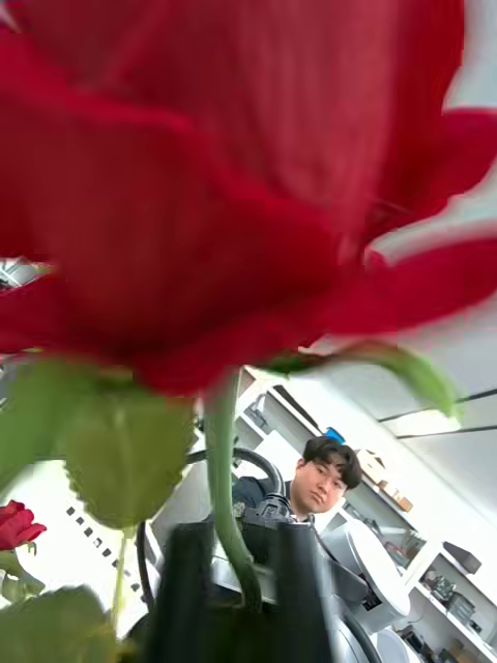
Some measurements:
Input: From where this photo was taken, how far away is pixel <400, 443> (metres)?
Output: 5.23 meters.
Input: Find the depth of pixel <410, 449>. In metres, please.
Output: 5.27 meters.
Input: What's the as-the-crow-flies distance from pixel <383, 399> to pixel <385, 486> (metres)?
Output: 1.09 meters.
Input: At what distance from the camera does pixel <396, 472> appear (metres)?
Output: 5.03 meters.
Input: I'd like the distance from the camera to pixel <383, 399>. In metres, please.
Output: 5.37 meters.
